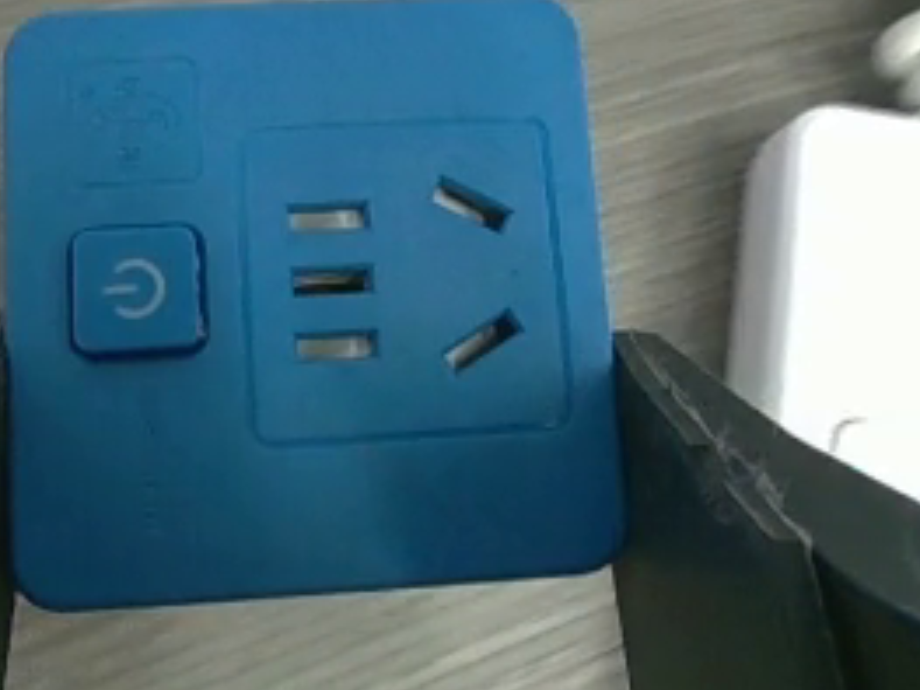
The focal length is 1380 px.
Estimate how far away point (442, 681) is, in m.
0.23
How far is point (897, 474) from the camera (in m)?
0.22
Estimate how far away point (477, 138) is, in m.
0.14
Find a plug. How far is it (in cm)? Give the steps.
Pixel: (313, 309)
Edges: (7, 315), (604, 280)
Span in the image = sqrt((604 - 7)^2 + (315 - 280)^2) = 598 px
Actual span ≈ 6.0 cm
Distance = focal length * actual span / span in the image = 1380 * 6.0 / 598 = 13.8 cm
